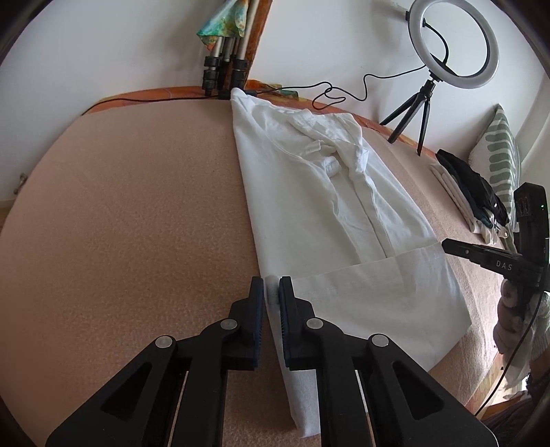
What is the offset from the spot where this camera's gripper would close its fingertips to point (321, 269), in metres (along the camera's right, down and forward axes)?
(0.037, -0.005, 0.020)

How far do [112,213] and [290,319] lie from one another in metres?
0.16

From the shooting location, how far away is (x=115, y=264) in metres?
0.12

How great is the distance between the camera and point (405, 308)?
14.3cm

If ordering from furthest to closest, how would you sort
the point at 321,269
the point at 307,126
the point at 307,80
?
the point at 307,80
the point at 307,126
the point at 321,269

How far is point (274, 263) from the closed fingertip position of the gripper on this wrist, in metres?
0.02

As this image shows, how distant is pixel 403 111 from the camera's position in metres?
0.40

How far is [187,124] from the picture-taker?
0.24 meters

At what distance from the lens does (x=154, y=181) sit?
0.17m

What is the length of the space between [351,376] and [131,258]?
0.15 metres

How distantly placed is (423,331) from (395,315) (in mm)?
40

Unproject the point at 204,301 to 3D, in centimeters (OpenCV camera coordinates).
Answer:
(-4.2, 4.6, 12.3)

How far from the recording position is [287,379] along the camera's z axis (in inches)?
3.95

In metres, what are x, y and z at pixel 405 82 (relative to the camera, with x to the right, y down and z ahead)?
(0.350, -0.381, 0.368)

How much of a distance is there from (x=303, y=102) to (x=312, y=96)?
2.13 inches

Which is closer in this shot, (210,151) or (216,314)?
(216,314)

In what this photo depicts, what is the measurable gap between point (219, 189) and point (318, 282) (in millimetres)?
113

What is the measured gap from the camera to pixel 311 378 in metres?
0.10

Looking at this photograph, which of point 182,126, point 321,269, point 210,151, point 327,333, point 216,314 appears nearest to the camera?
point 327,333

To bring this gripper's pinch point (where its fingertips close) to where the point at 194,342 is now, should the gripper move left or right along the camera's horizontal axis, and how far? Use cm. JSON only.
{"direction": "left", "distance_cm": 3.0}

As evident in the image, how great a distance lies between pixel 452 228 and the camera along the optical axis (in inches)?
10.27

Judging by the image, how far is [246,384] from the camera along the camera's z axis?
0.321ft

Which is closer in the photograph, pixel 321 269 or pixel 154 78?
pixel 321 269

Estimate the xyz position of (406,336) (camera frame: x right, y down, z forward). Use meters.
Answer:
(0.108, 0.086, 0.127)

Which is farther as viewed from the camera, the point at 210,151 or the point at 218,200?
the point at 210,151

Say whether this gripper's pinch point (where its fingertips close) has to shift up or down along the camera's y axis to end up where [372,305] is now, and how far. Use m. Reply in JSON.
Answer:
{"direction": "down", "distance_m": 0.023}
